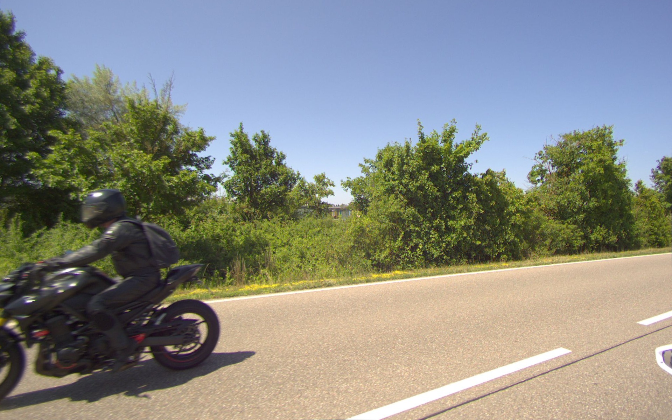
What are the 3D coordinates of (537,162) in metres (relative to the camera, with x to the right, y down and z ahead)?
(11.56, -2.80, 20.07)

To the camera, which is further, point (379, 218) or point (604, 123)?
point (604, 123)

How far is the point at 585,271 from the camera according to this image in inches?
361

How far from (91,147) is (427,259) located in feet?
33.6

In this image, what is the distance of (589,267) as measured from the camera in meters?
9.85

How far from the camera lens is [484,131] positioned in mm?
12408

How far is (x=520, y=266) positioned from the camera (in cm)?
984

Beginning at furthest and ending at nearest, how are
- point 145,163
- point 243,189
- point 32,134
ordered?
point 243,189 → point 32,134 → point 145,163

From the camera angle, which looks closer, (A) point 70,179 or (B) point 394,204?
(A) point 70,179

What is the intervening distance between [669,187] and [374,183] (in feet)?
89.8

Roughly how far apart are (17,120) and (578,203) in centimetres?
2346

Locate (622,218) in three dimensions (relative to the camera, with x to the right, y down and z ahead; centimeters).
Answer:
(1550, 34, 1880)

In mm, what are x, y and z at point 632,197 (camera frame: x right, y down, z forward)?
(18276, -881, 21405)

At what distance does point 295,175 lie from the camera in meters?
17.0

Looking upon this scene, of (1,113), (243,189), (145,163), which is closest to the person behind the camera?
(145,163)

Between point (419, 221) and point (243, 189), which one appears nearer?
point (419, 221)

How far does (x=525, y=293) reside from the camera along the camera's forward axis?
6548mm

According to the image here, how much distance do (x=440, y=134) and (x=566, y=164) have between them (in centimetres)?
912

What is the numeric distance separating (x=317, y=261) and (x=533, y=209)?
10506 millimetres

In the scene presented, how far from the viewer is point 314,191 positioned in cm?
2440

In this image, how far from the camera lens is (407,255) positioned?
36.9ft

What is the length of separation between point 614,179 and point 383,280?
17.7 metres

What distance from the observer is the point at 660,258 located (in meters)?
12.5
